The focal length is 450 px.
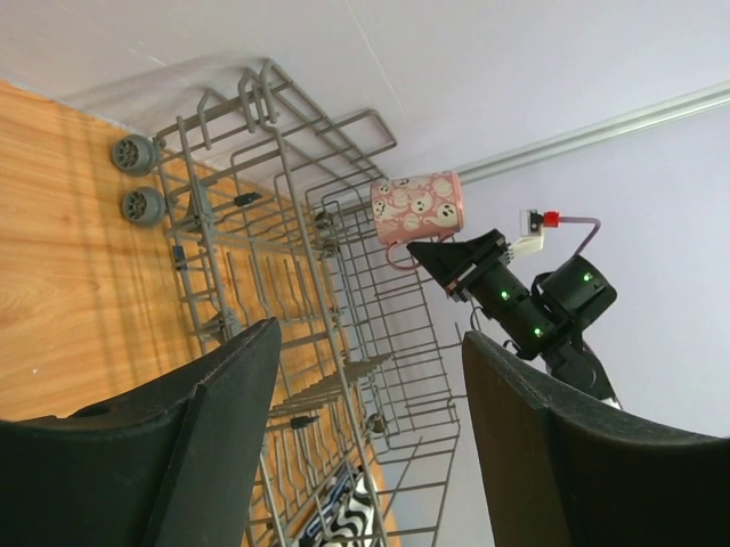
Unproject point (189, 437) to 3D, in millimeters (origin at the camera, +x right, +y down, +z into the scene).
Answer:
(-32, 28, 78)

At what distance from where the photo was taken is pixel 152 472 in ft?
0.214

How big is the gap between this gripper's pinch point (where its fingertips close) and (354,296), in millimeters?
696

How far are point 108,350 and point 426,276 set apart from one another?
23.44 inches

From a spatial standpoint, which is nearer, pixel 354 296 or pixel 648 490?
pixel 648 490

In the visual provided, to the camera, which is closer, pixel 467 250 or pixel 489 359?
pixel 489 359

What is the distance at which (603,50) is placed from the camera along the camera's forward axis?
510 millimetres

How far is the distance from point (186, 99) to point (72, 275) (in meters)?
0.180

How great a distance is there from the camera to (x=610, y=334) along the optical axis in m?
0.790

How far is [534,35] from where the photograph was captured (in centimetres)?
43.8

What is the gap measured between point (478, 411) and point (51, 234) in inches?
12.67

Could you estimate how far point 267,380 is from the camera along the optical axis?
133 millimetres

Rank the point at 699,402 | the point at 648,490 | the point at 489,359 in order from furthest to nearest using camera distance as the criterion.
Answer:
the point at 699,402
the point at 489,359
the point at 648,490

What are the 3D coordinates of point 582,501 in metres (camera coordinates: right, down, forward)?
(0.030, 0.032, 0.063)

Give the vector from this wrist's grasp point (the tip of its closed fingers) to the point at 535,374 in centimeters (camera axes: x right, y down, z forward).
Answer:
(3.8, 0.3, -4.9)

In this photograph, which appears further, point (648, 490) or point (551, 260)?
point (551, 260)

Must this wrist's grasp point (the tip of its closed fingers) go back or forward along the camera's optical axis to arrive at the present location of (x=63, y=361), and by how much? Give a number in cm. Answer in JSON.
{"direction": "forward", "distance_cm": 14.4}

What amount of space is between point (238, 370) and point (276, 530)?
0.948 feet

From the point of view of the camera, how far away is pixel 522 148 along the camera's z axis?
807 millimetres

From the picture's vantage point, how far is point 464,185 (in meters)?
0.854

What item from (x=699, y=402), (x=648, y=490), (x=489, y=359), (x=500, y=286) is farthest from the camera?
(x=699, y=402)

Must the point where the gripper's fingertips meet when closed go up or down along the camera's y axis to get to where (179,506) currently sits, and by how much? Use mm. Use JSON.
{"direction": "down", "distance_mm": 21}

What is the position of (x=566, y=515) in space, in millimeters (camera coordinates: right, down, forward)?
(30, 37, 68)

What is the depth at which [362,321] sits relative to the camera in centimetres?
83.4

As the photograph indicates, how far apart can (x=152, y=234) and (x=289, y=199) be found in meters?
0.326

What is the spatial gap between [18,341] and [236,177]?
340 millimetres

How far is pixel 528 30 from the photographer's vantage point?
42.3 centimetres
